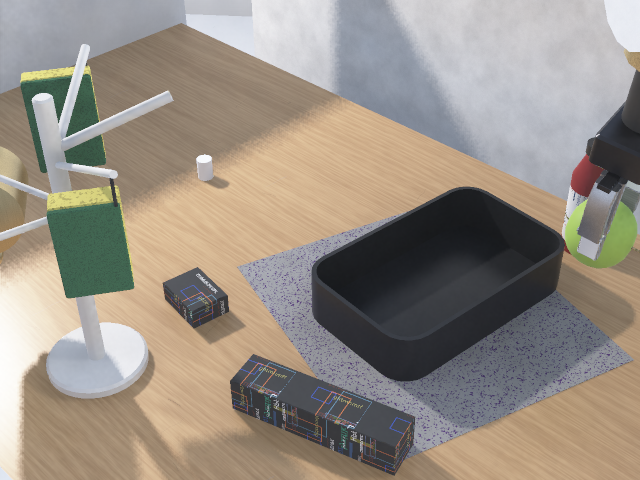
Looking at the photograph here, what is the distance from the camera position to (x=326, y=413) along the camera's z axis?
926mm

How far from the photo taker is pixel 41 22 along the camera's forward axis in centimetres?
154.4

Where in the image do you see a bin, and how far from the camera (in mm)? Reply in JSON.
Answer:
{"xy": [435, 281], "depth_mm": 1146}

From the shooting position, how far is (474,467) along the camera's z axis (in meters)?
0.925

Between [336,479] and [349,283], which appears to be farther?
[349,283]

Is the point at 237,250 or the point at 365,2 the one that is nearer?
the point at 237,250

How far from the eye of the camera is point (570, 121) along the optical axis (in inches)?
57.49

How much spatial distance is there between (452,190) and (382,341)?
282 mm

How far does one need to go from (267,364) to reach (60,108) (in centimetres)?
33.5

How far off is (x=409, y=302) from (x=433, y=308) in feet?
0.096

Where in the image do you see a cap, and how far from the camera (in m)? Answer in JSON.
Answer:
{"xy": [204, 167], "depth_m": 1.319}

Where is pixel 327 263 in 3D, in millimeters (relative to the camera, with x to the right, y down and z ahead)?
(9, 27, 1098)

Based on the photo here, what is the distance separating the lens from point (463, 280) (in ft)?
3.763

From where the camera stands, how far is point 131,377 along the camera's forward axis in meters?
1.012

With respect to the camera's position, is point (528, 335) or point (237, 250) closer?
point (528, 335)

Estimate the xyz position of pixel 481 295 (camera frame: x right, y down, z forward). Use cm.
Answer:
(19.2, 6.6, 112.4)

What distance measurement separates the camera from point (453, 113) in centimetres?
163.0

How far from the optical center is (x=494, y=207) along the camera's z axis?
3.904 ft

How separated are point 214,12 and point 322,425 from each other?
2.686 meters
